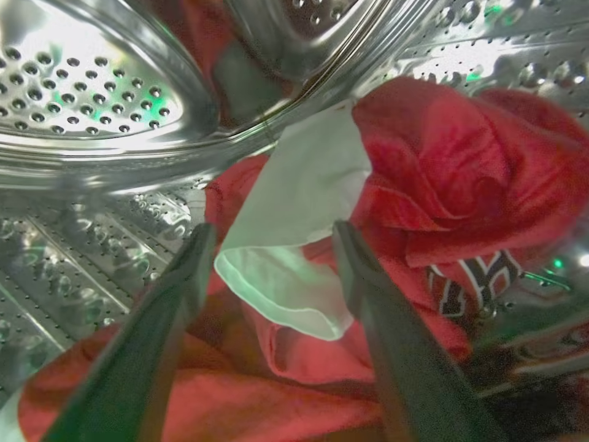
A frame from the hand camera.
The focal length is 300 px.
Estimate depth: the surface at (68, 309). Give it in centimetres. 19.8 cm
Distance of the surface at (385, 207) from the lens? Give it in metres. 0.139 m
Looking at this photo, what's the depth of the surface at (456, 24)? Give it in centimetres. 22.5 cm
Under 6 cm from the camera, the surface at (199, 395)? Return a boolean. false
